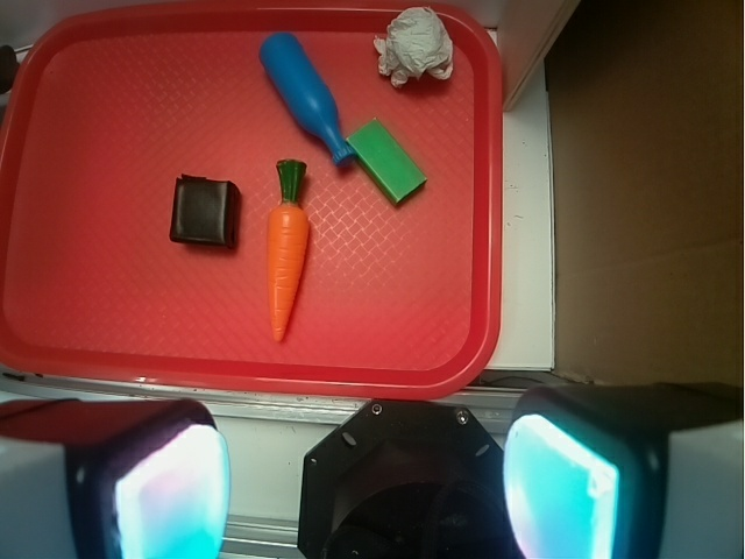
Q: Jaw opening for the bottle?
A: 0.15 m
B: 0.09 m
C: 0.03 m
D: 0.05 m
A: C
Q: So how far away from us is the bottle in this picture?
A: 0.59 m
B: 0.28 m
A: B
